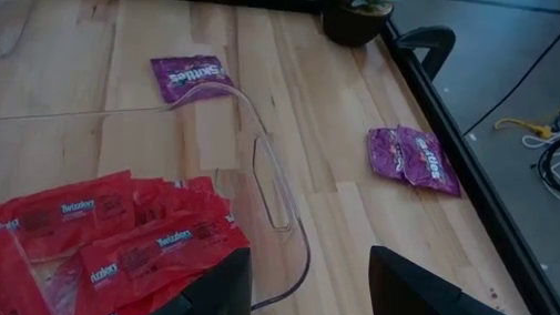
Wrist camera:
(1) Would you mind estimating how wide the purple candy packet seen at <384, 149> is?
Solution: The purple candy packet seen at <384, 149> is approximately 3.6 cm in width.
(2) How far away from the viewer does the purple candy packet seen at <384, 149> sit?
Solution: Measured from the camera, the purple candy packet seen at <384, 149> is 40.6 cm away.
